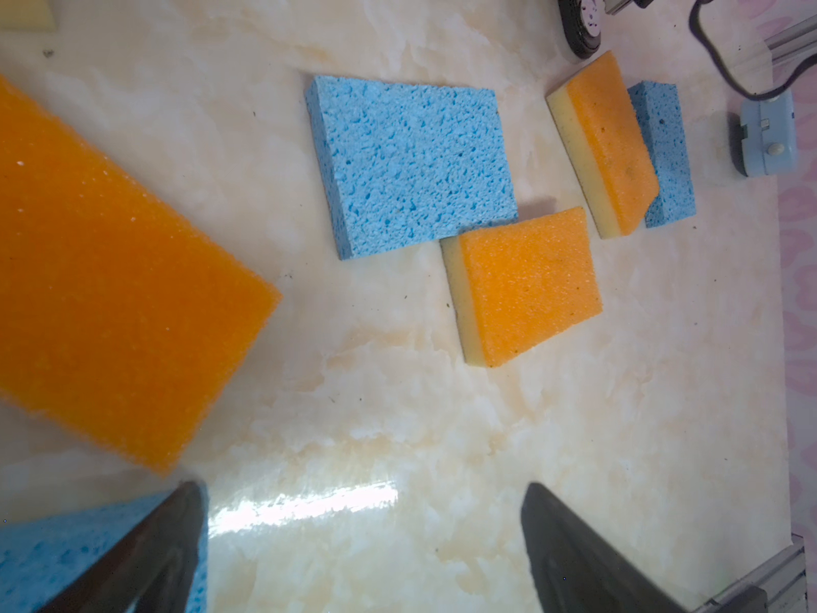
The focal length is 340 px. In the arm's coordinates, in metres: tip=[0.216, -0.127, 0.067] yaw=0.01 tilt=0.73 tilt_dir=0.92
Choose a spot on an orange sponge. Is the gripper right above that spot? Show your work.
Orange sponge: pixel (520, 269)
Going straight down, the gripper lands at: (285, 444)
Error right in the picture: about 0.131 m
Error up in the picture: about 0.080 m
Picture right, in the arm's axes = (cos(yaw), sin(yaw)) = (cos(0.01), sin(0.01)) = (1.000, 0.010)
Picture up, in the arm's axes = (-sin(yaw), cos(yaw)) = (-0.010, 1.000)
Move = error right * picture right + error up * picture up = 0.131 * (1.000, 0.010) + 0.080 * (-0.010, 1.000) = (0.130, 0.081) m
New position = tip + move = (0.216, -0.127) + (0.130, 0.081) = (0.346, -0.046) m
Length of the move = sqrt(0.130^2 + 0.081^2) = 0.153 m
Lined up (within 0.02 m)? 0.153 >= 0.02, so no
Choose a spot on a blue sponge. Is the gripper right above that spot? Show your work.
Blue sponge: pixel (410, 143)
Going straight down, the gripper lands at: (285, 444)
Error right in the picture: about 0.056 m
Error up in the picture: about 0.134 m
Picture right, in the arm's axes = (cos(yaw), sin(yaw)) = (cos(0.01), sin(0.01)) = (1.000, 0.010)
Picture up, in the arm's axes = (-sin(yaw), cos(yaw)) = (-0.010, 1.000)
Move = error right * picture right + error up * picture up = 0.056 * (1.000, 0.010) + 0.134 * (-0.010, 1.000) = (0.055, 0.135) m
New position = tip + move = (0.216, -0.127) + (0.055, 0.135) = (0.271, 0.008) m
Length of the move = sqrt(0.055^2 + 0.135^2) = 0.146 m
Lined up (within 0.02 m)? 0.146 >= 0.02, so no
